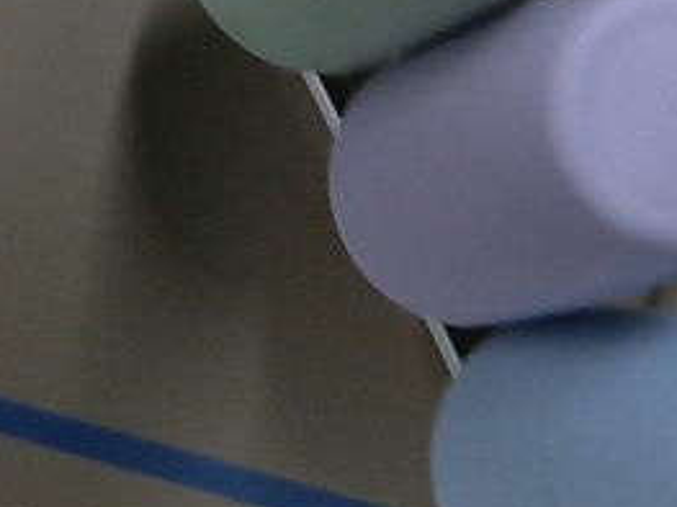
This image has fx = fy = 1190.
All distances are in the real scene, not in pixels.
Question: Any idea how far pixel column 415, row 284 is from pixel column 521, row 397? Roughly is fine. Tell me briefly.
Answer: Roughly 36mm in a straight line.

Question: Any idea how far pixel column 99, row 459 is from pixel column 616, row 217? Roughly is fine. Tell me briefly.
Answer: Roughly 195mm in a straight line.

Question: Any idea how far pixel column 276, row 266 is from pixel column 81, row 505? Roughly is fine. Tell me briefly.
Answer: Roughly 89mm in a straight line.

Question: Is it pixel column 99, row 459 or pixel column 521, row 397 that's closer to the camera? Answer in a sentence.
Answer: Pixel column 521, row 397 is closer.

